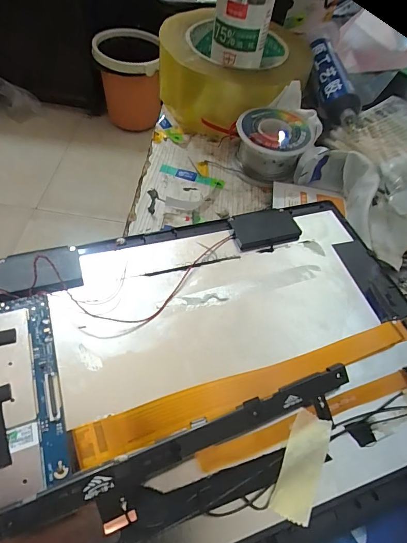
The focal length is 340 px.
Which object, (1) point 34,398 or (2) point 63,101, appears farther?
(2) point 63,101

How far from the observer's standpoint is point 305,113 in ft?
0.839

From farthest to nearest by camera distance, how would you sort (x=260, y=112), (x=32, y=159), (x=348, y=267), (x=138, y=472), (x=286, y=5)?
(x=32, y=159) > (x=286, y=5) > (x=260, y=112) > (x=348, y=267) > (x=138, y=472)

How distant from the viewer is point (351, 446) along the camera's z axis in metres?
0.142

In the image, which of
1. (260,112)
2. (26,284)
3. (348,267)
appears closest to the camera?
(26,284)

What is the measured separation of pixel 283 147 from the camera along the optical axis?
0.232 m

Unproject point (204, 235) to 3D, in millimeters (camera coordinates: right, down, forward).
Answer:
(1, -22, 203)

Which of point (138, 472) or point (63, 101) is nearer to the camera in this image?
point (138, 472)

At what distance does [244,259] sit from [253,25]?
17.3 centimetres

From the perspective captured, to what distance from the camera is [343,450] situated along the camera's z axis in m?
0.141

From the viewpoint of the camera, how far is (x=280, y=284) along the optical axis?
188 mm

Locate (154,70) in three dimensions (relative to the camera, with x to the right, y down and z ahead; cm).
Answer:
(-18.0, -73.3, 125.5)

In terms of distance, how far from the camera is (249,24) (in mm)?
240

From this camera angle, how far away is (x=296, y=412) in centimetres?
14.2

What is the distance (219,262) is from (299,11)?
274mm

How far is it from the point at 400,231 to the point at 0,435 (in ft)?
0.792

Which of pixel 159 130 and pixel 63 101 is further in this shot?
pixel 63 101

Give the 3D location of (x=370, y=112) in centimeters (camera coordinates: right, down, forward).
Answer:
(12.9, -12.3, 26.7)

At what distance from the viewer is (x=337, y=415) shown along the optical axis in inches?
5.79

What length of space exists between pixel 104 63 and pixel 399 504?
1474 mm

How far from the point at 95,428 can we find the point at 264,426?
0.218 feet

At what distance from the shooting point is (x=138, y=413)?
13.8 centimetres

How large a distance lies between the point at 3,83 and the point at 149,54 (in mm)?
639
